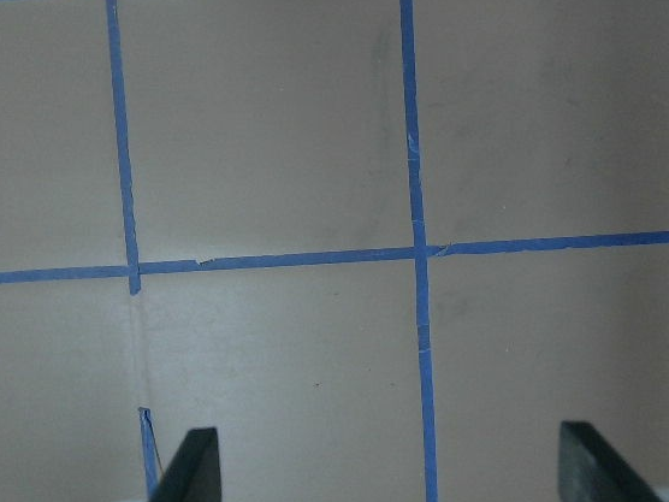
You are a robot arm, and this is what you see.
**If you measured from the camera, would the spot at pixel 588,4 or the spot at pixel 3,454 be closer?
[1] the spot at pixel 588,4
[2] the spot at pixel 3,454**
1

**How far off is the spot at pixel 129,178 from whoever took this picture?
[1] 0.29 metres
[2] 0.48 metres**
2

**I'd like to know the distance between the spot at pixel 129,178 and the spot at pixel 588,4.
[1] 0.40 metres
[2] 0.14 metres
[3] 0.23 metres**
1

